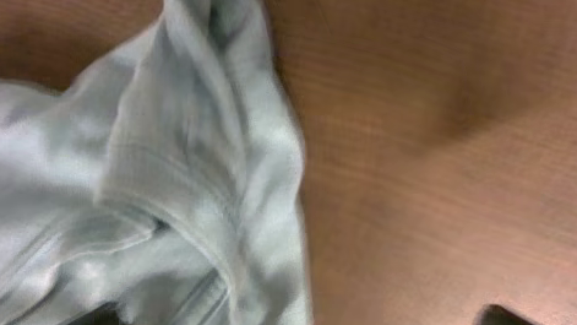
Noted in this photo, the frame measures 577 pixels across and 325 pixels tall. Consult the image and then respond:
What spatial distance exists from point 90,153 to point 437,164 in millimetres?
127

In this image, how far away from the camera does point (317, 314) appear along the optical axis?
0.164 m

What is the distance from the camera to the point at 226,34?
0.147 m

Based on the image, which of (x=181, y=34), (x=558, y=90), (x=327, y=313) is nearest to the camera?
(x=558, y=90)

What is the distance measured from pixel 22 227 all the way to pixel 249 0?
0.393 ft

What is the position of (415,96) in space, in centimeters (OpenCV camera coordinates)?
(4.4, -2.3, 13.6)

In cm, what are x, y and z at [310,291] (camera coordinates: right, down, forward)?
(0.9, 5.4, 16.3)

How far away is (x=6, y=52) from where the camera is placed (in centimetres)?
20.5

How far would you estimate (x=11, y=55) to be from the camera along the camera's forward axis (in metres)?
0.204

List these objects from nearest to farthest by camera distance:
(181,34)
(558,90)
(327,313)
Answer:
1. (558,90)
2. (181,34)
3. (327,313)

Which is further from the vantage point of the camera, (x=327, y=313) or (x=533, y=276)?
(x=327, y=313)

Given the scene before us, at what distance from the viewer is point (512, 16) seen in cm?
12.2

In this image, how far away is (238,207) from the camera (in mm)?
146

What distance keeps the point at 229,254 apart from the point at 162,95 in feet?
0.198

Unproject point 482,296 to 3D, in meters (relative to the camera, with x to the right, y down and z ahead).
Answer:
(0.070, 0.048, 0.138)

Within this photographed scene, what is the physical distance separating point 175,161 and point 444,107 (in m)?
0.093

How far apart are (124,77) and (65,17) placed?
0.060 m

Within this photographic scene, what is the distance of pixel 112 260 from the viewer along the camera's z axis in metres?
0.142

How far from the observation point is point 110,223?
141mm

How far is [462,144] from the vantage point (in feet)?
0.436

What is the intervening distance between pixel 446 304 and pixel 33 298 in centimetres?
15.3

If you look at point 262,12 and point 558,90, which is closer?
point 558,90

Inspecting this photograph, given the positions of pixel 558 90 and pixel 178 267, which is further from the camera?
pixel 178 267
